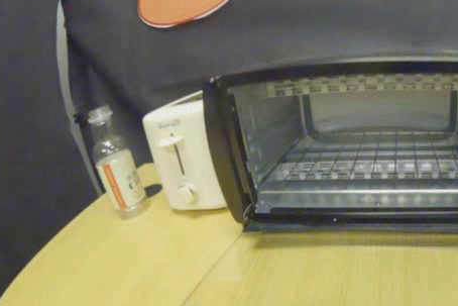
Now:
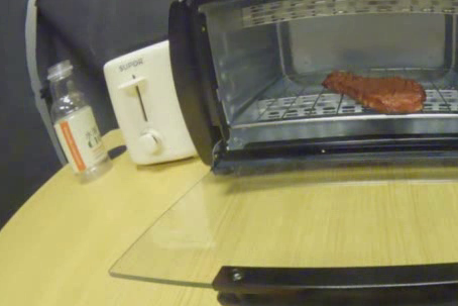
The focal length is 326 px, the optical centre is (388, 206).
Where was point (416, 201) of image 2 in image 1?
[407, 266]
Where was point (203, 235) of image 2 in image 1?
[236, 286]
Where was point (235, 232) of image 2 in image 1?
[262, 285]
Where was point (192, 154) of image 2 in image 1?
[223, 206]
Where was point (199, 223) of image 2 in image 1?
[233, 276]
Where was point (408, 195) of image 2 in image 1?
[401, 261]
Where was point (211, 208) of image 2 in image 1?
[242, 262]
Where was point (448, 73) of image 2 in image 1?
[451, 136]
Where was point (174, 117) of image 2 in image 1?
[208, 173]
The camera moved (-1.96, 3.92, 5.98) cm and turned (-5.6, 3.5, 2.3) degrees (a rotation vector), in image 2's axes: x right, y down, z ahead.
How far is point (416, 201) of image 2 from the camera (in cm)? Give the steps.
Match in image 1: (407, 266)
Lens distortion: too large to triangulate
Depth by eye ≈ 24.5 cm
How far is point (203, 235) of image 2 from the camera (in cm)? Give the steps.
Match in image 1: (236, 286)
Lens distortion: too large to triangulate
Depth by eye ≈ 21.0 cm
